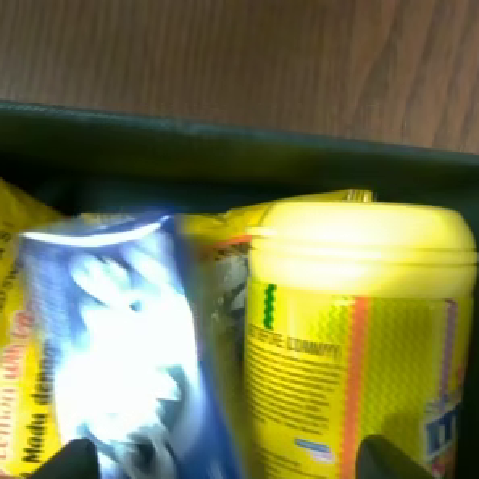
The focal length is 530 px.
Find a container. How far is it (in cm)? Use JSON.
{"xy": [363, 266], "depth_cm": 10.4}
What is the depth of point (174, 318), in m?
0.107
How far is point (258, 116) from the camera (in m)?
0.187
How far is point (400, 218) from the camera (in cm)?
10.6
